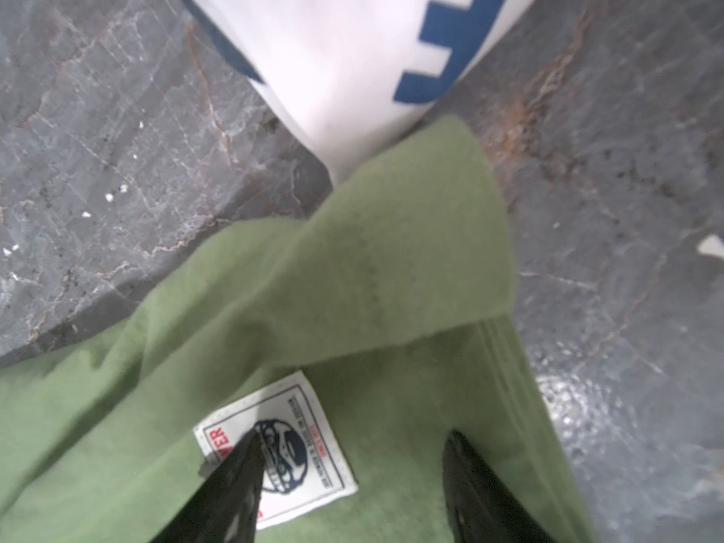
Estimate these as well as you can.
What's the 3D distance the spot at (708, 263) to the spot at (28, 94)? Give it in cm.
22.2 centimetres

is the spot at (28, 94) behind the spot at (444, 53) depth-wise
yes

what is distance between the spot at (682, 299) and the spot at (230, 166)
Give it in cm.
13.3 centimetres

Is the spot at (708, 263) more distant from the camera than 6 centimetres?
yes

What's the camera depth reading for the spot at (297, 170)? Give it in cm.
9.5 centimetres

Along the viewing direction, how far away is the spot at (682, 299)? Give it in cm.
8.0 centimetres

